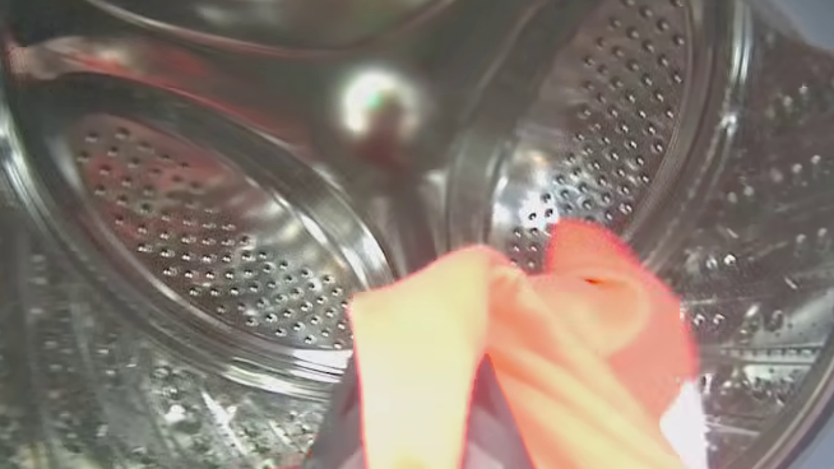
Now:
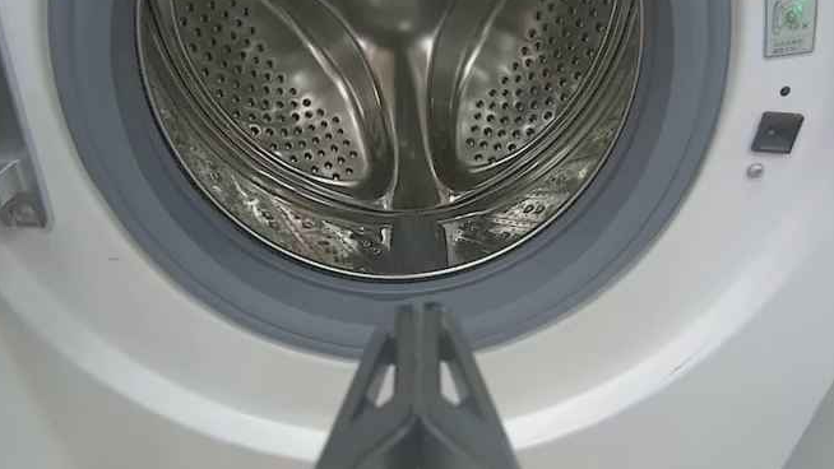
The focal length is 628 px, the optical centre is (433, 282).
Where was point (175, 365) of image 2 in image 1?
out of view
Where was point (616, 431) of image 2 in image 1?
out of view
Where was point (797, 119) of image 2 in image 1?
out of view
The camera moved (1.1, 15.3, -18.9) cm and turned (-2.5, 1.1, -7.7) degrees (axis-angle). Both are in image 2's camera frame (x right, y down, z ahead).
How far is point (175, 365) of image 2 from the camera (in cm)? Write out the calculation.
Same point in image 1: out of view, so can't triangulate
Estimated depth: about 41.5 cm
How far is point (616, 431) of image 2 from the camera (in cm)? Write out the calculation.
Same point in image 1: out of view, so can't triangulate
Estimated depth: about 43.5 cm
